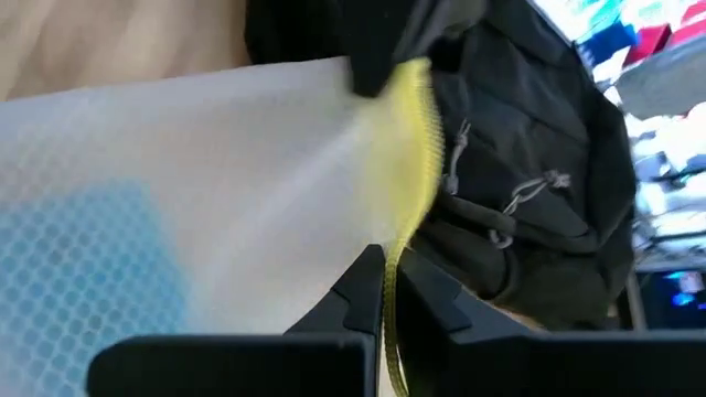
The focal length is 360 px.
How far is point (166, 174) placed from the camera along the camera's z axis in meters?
0.175

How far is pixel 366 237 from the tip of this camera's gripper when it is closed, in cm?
10.4

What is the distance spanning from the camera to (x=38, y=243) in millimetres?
142

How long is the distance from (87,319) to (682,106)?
4.172 meters

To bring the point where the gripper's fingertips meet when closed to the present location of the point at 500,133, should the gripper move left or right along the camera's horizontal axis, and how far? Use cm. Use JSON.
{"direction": "right", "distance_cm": 13.3}

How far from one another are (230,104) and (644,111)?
404.4cm

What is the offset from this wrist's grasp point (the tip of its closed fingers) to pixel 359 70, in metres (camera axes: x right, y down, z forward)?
(-0.009, -0.062, 0.011)

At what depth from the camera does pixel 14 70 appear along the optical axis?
0.510 ft

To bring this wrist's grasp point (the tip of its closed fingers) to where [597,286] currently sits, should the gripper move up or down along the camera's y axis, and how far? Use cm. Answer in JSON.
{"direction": "down", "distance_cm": 6.6}

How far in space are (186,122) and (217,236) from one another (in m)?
0.060

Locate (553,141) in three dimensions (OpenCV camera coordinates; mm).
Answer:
(232, -67, 411)

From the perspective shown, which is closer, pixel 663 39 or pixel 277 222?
pixel 277 222

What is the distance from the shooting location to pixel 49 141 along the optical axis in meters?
0.151

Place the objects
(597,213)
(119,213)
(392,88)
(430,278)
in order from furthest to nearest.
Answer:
(597,213)
(119,213)
(392,88)
(430,278)

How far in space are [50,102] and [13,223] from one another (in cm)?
5.5

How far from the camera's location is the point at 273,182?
197 millimetres

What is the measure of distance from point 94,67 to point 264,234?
0.117 meters

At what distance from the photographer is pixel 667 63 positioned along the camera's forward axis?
8.788 ft

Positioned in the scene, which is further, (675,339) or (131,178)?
(131,178)

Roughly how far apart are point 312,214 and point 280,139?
1.80 inches

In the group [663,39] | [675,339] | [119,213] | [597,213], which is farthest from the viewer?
[663,39]

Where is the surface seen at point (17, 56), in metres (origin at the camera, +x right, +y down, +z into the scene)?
(-0.150, -0.064, 0.157)

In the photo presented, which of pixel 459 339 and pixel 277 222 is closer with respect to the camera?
pixel 459 339

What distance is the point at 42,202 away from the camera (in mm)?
145

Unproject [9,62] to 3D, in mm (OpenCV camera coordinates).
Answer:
(-151, -60, 155)

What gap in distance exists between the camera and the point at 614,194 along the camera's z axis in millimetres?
405

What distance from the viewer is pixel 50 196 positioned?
14.7 cm
